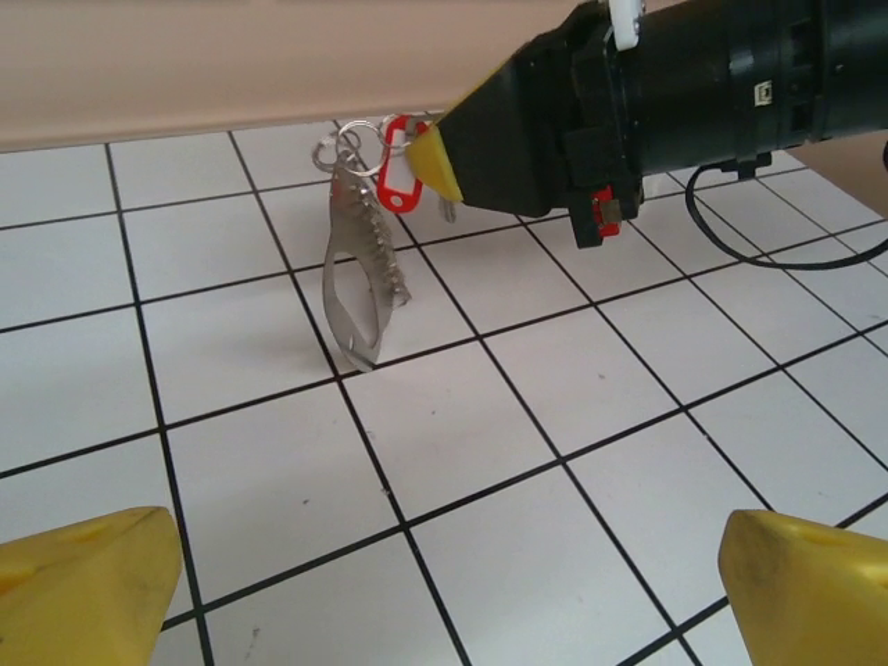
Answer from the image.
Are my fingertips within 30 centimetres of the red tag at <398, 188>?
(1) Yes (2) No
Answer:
1
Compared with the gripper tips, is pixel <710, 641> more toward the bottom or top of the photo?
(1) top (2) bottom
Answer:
2
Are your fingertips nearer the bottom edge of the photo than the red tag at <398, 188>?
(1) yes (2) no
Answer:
1
